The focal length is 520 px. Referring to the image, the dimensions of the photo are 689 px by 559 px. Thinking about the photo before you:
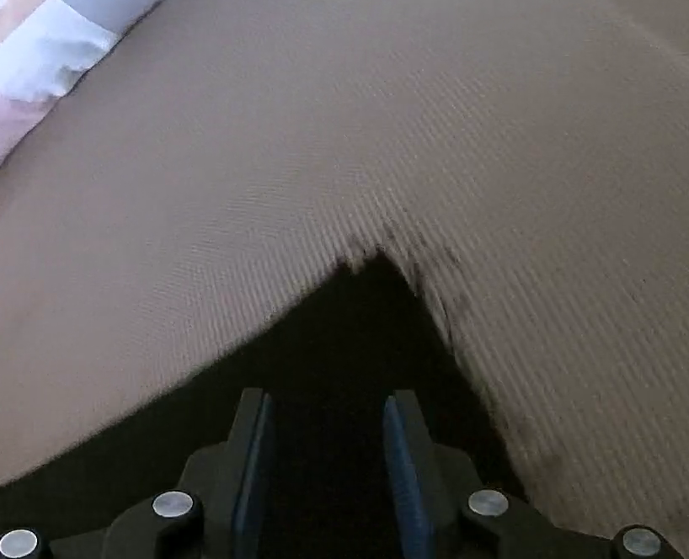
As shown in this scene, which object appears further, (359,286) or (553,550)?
(359,286)

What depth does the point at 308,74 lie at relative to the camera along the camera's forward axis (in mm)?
250

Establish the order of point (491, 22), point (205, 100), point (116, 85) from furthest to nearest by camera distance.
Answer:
point (116, 85)
point (205, 100)
point (491, 22)

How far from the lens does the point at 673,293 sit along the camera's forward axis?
130mm

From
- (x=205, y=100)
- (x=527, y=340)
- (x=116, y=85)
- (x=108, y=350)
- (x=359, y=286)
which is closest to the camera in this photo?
(x=527, y=340)

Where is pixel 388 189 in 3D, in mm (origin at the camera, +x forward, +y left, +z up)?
(195, -17, 34)

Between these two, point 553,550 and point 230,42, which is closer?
point 553,550

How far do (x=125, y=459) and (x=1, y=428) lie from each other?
0.135 metres

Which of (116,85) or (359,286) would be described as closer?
(359,286)

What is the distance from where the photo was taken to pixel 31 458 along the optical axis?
0.765 feet

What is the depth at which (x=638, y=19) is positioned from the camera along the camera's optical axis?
0.175m

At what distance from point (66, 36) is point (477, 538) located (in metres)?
0.467

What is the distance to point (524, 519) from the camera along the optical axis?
7.6 centimetres

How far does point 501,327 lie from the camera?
0.152 m

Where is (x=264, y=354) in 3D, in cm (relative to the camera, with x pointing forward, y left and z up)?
(18.6, 2.9, -2.7)

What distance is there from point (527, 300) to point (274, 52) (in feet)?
0.683

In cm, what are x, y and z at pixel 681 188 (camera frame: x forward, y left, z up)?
(14.0, -10.9, 2.9)

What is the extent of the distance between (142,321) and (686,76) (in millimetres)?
257

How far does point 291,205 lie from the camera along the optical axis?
0.707 feet

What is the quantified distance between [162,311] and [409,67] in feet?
0.518

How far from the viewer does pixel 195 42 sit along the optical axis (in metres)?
0.331

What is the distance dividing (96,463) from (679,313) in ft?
0.769

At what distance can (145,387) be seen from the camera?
21.3 centimetres
